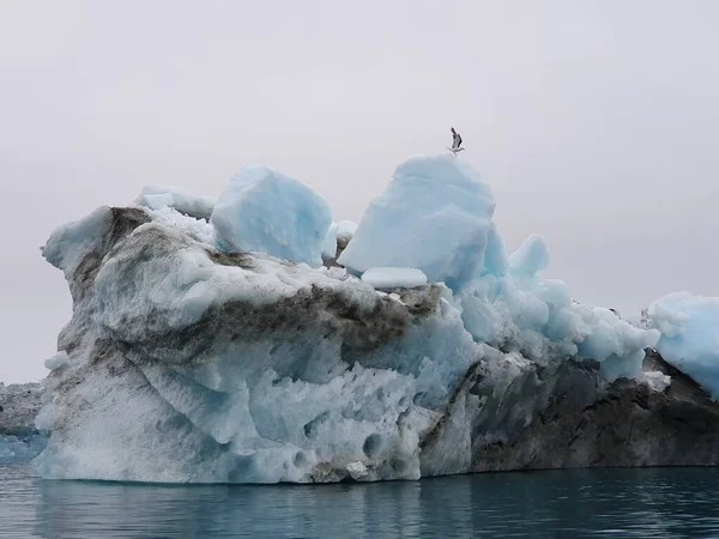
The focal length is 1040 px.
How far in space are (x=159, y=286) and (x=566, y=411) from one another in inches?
377

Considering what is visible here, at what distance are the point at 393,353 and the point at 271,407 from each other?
8.18ft

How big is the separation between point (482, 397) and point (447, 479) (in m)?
2.07

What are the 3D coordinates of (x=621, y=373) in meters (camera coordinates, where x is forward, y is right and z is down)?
(22.23, 5.62, 2.22)

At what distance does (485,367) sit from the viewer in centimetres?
1948

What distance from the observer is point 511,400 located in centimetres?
2083

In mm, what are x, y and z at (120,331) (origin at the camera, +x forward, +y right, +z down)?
(18594, -4288, 1107)

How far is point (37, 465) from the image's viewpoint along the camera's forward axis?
19484mm

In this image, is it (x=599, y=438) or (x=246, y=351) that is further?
(x=599, y=438)

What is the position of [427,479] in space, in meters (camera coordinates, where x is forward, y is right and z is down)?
(18.47, 1.21, 3.75)

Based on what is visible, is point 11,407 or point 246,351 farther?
point 11,407

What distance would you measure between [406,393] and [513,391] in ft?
9.63

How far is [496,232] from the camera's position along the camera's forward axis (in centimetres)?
2153

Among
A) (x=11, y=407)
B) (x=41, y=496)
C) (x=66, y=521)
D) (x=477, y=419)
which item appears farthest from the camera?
(x=11, y=407)

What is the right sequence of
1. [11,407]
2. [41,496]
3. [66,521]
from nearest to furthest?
[66,521], [41,496], [11,407]

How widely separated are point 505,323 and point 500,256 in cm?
163

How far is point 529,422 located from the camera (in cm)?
2159

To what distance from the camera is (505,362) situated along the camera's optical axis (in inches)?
775

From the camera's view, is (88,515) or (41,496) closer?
(88,515)

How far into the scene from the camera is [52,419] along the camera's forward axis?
1945 cm

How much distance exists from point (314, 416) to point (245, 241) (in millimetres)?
3838

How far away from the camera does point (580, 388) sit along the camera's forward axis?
72.9 feet

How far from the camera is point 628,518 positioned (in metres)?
12.3
